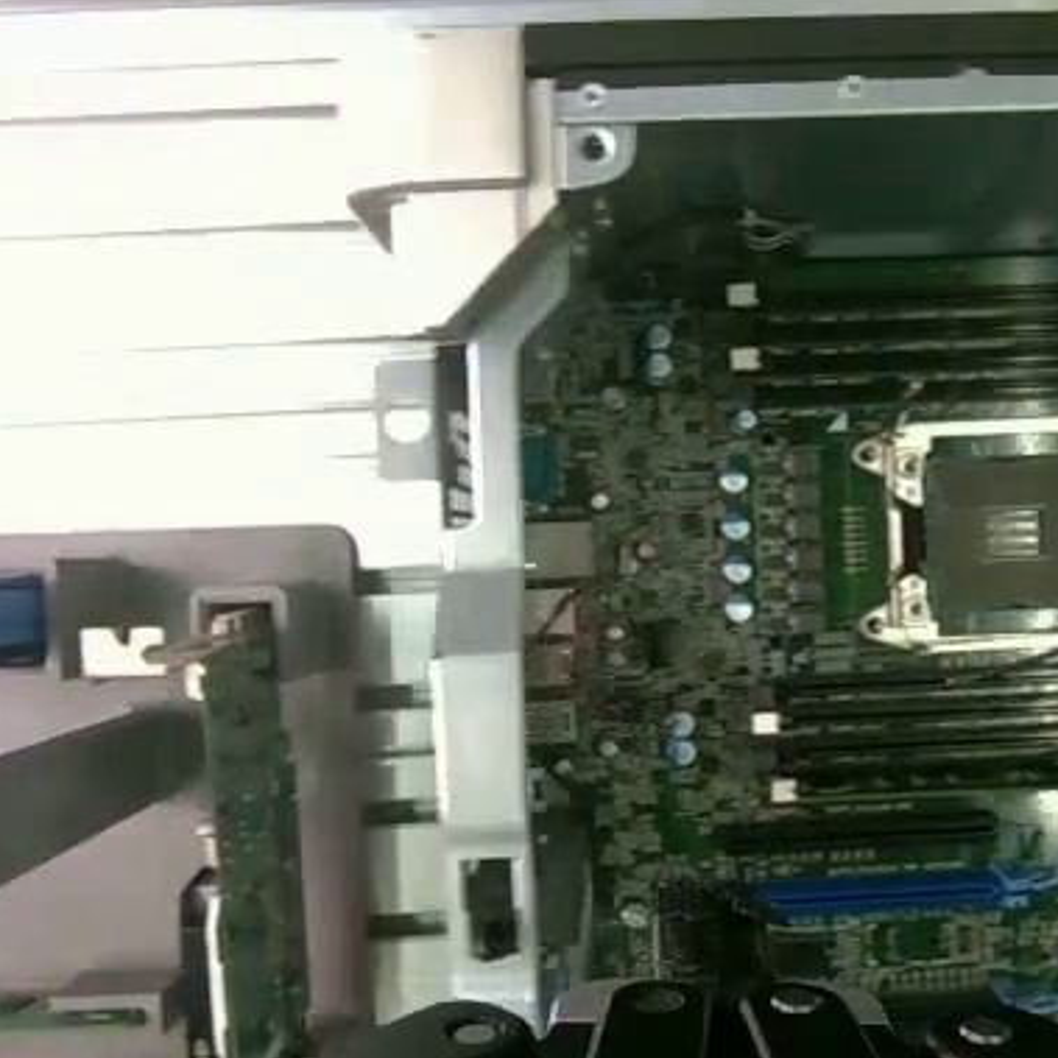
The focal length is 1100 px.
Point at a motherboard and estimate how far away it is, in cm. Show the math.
Position in the image: (978, 601)
Endpoints: (975, 261), (975, 986)
Apparent size = 986 - 261 = 725 px
True size ~ 24.0 cm
Distance from the camera = focal length * true size / apparent size = 1100 * 24.0 / 725 = 36.4 cm
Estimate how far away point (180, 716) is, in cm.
37.2
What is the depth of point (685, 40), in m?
0.206
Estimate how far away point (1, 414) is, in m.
0.374
